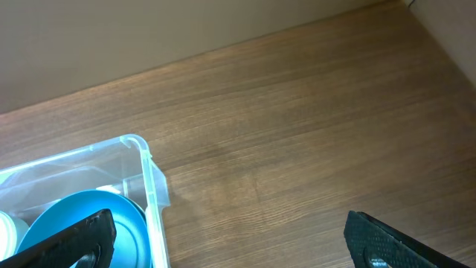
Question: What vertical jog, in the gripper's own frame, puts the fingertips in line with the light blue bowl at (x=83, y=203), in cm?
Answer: 18.2 centimetres down.

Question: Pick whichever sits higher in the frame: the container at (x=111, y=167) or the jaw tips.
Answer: The container at (x=111, y=167).

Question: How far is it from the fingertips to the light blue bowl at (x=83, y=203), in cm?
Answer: 37.0 centimetres.

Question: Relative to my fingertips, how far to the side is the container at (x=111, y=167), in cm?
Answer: 19.4 centimetres to the left.

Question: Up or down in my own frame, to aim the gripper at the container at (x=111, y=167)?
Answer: Down.

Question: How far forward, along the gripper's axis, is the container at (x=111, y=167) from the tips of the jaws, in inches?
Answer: 9.6 inches.

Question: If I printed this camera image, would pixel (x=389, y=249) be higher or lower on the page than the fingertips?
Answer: Lower.

